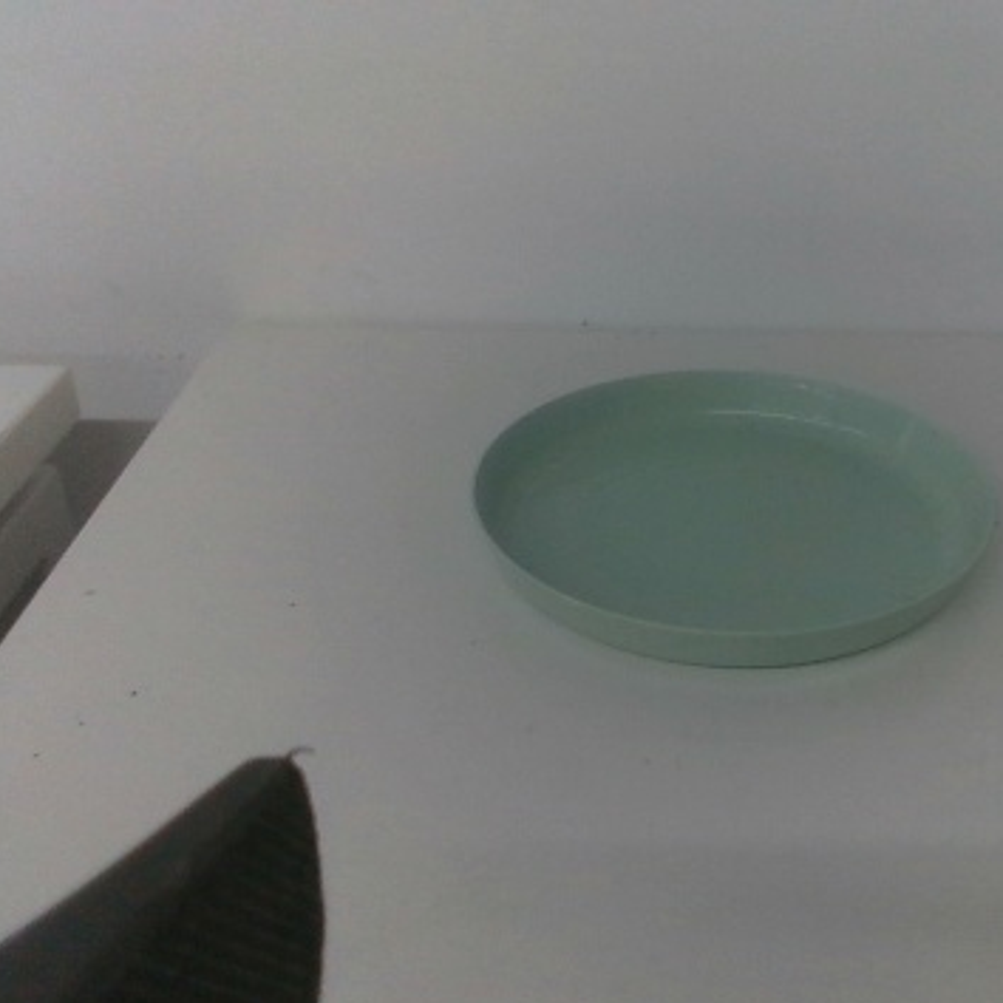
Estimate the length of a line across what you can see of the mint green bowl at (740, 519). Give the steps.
Real size: about 18.4 cm
Opposite edges: (480, 518), (993, 518)
Size in pixels = 993 - 480 = 513 px
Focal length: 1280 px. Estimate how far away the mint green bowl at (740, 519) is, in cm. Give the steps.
Depth = focal length * real size / size in pixels = 1280 * 18.4 / 513 = 45.9 cm
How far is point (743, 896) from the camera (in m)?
0.325
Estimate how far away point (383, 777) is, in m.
0.361
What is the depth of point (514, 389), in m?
0.578
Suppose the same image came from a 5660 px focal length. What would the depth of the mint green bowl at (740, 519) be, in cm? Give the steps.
Depth = focal length * real size / size in pixels = 5660 * 18.4 / 513 = 203.0 cm
